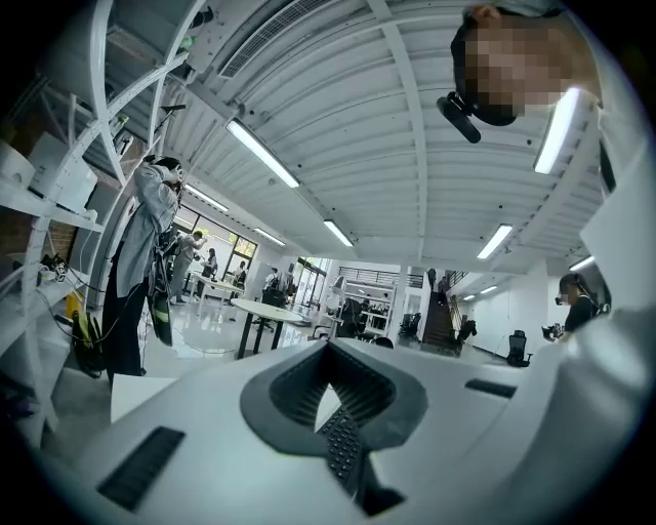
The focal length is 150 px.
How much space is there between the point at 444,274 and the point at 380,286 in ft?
10.561

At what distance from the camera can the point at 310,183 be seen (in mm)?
2527

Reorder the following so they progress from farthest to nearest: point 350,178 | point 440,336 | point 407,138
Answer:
1. point 440,336
2. point 350,178
3. point 407,138

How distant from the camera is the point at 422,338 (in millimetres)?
4773

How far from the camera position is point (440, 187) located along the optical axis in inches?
72.82

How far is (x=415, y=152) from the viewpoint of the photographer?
4.895 ft

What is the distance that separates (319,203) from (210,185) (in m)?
2.504

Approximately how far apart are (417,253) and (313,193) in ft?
10.312

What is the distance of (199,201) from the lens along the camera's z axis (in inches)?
149.37

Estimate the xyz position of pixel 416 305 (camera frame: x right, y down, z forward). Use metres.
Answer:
(3.582, 1.713, 5.704)

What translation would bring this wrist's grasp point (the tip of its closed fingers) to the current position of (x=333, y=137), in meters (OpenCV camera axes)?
(0.054, -1.602, 1.498)

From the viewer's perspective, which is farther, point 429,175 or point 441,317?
point 441,317

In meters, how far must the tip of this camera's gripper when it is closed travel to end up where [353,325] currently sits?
1.660

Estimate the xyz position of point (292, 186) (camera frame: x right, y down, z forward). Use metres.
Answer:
(-0.534, -1.145, 2.132)

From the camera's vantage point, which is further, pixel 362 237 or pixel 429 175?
pixel 362 237

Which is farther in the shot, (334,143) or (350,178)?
(350,178)

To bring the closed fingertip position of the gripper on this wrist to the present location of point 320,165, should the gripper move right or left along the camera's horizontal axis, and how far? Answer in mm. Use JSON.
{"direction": "left", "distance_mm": 133}

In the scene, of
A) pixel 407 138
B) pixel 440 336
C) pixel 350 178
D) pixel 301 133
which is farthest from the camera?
pixel 440 336

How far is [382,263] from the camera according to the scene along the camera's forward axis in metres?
4.445

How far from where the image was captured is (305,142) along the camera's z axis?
1.734 m

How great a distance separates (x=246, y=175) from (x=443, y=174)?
329.8 centimetres

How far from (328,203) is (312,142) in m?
1.343

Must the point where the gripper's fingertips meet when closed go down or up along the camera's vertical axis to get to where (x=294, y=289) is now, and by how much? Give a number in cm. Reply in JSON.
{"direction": "down", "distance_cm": 77.1}

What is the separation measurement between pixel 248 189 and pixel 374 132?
9.004 ft

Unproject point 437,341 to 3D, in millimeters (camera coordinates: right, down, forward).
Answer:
(3755, 2737, 4382)

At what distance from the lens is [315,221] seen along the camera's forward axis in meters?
3.806

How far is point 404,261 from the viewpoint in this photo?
4265mm
